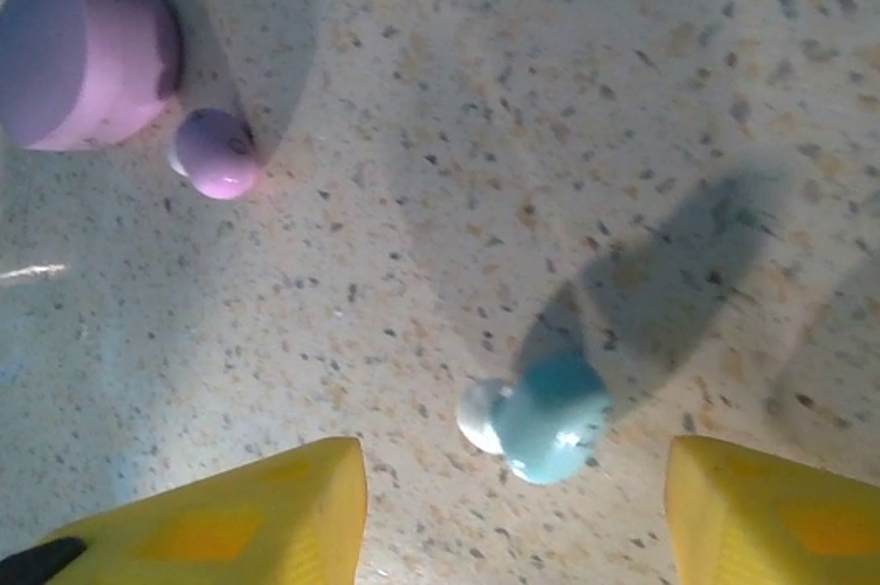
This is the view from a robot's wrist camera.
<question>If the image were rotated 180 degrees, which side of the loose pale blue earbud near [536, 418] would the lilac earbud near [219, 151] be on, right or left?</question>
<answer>right</answer>
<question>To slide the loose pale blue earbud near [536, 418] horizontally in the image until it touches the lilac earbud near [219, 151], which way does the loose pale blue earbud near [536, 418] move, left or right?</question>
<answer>left</answer>
